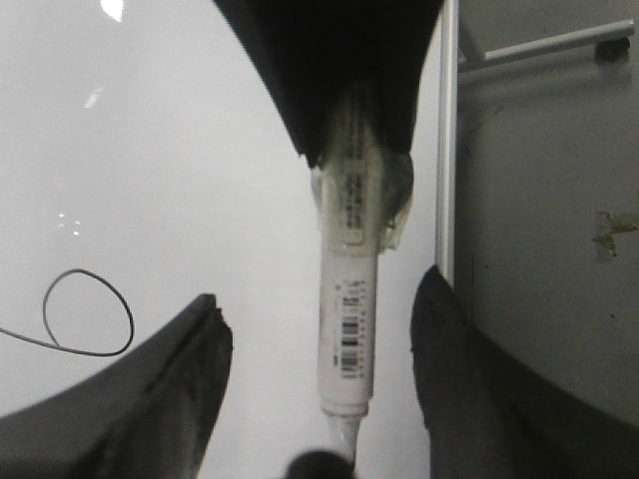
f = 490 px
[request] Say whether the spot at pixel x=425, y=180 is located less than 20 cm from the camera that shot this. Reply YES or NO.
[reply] NO
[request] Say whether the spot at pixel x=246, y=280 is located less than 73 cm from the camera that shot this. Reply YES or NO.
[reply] YES
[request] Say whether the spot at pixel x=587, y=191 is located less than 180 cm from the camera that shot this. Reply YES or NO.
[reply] YES
